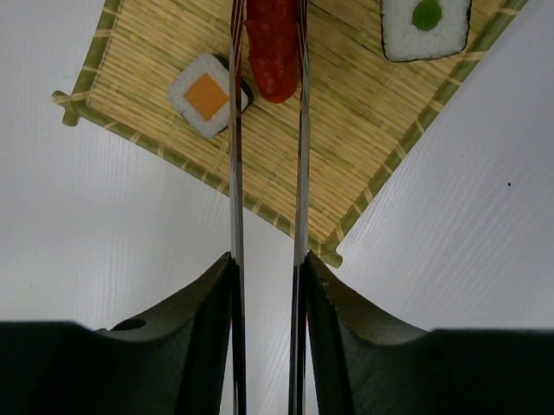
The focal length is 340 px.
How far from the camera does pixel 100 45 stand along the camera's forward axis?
0.711 ft

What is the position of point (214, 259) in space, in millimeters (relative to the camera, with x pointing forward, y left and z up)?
(287, 53, -42)

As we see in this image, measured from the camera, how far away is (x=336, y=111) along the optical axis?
217 millimetres

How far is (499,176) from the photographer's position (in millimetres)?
219

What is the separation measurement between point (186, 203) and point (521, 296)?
0.869 ft

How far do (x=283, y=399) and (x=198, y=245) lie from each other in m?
0.189

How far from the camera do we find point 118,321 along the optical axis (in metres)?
0.339

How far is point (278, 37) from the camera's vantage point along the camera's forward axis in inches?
7.01

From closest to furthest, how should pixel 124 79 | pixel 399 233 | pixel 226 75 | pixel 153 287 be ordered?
pixel 226 75, pixel 124 79, pixel 399 233, pixel 153 287

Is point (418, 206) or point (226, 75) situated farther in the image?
point (418, 206)

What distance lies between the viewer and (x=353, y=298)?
93 mm

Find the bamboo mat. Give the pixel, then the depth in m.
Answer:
(364, 147), 0.221 m

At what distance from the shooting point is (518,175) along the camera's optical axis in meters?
0.217

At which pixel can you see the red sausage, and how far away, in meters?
[274,52], 0.181 meters

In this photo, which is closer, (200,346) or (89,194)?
(200,346)

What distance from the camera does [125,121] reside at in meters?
0.234

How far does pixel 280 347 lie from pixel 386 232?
15.0 cm

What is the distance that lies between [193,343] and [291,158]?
7.05 inches

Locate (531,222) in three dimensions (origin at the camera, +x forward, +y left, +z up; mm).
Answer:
(227, -173, -8)
